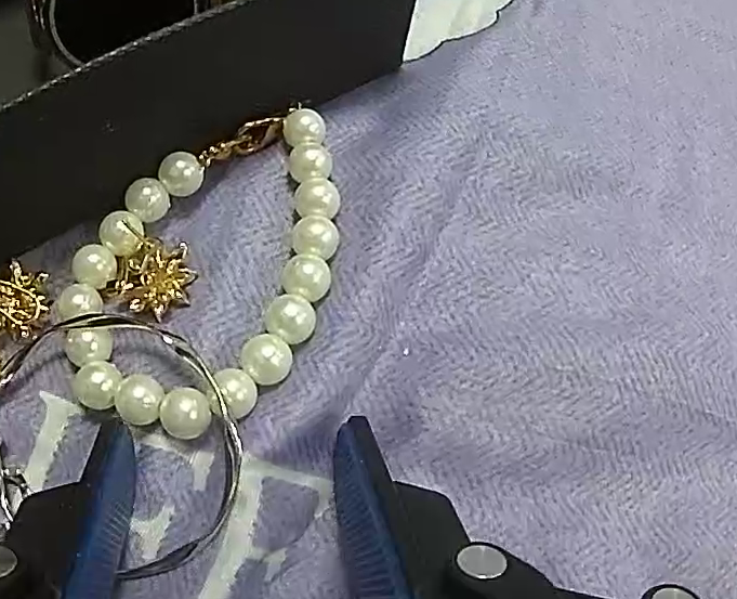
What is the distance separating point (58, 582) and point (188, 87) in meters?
0.10

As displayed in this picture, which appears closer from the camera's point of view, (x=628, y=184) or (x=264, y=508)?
(x=264, y=508)

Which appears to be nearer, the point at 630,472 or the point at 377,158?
the point at 630,472

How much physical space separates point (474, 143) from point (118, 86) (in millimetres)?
84

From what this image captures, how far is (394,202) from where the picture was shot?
0.15 metres

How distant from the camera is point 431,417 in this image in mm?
128

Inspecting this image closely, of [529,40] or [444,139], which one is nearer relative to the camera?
[444,139]

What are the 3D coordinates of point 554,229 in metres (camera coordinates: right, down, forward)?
(0.044, -0.016, 0.150)

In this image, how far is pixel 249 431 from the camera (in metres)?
0.12

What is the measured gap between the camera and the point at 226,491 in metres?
0.12

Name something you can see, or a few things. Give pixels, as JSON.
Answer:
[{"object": "pearl bracelet", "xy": [308, 278]}, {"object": "thin silver bangle", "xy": [226, 430]}]

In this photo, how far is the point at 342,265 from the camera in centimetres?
13.9

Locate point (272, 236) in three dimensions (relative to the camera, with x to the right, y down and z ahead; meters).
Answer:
(-0.020, -0.013, 0.140)

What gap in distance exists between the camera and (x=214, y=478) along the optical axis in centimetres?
11.9

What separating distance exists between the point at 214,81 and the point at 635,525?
0.411 ft

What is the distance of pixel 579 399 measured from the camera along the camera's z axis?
0.13m

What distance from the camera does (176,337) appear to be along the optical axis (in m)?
0.13

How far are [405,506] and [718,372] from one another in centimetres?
8.9
